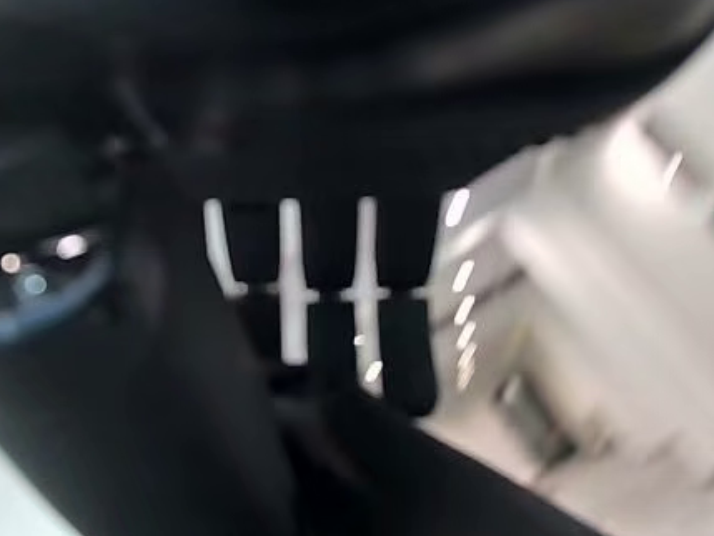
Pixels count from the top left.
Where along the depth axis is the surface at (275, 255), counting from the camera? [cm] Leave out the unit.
12.4
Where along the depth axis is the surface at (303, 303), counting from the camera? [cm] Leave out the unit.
12.5
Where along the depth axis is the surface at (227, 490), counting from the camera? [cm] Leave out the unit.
6.7
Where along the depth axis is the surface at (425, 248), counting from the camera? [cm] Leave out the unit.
11.8
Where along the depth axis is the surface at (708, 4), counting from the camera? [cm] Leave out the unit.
5.4
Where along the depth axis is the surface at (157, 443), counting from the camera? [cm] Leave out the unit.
6.2
